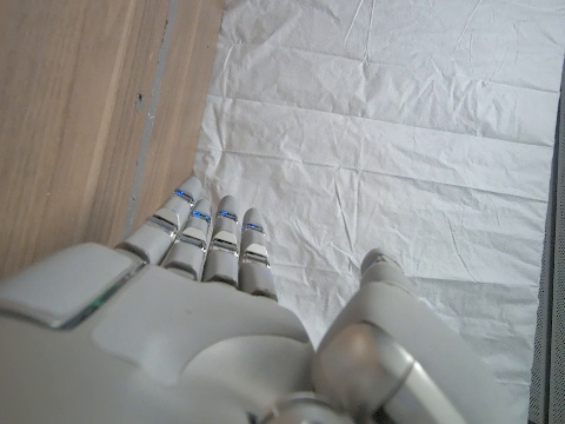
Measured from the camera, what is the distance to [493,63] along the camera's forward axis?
663 mm

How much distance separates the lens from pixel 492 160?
0.649 m

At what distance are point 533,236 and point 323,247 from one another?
516 millimetres

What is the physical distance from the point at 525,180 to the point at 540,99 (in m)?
0.189

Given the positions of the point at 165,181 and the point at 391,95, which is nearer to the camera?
the point at 165,181

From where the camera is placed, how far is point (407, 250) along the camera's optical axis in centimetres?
59.0

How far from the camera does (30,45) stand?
114 mm

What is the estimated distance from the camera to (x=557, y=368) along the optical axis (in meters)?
1.190

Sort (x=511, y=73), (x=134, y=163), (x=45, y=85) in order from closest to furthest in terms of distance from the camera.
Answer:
(x=45, y=85) < (x=134, y=163) < (x=511, y=73)

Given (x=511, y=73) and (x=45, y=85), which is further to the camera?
(x=511, y=73)

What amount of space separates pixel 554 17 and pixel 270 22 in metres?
0.700

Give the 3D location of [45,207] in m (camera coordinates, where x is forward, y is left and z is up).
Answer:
(0.138, 0.135, 0.002)

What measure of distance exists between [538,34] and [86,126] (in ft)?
3.185

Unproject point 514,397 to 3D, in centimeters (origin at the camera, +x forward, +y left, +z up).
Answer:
(62.7, -52.5, -39.1)

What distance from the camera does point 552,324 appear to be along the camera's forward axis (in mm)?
1234

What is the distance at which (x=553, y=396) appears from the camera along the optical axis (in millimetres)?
1181

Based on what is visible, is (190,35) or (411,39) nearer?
(190,35)

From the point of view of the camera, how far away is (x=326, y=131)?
579 mm

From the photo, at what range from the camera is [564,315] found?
120.1cm

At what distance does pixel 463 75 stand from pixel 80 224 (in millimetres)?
791

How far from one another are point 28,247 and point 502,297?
82.8cm

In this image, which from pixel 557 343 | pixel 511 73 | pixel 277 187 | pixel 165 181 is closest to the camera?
pixel 165 181

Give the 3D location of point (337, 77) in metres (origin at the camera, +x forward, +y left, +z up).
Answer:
(0.594, -0.118, 0.275)
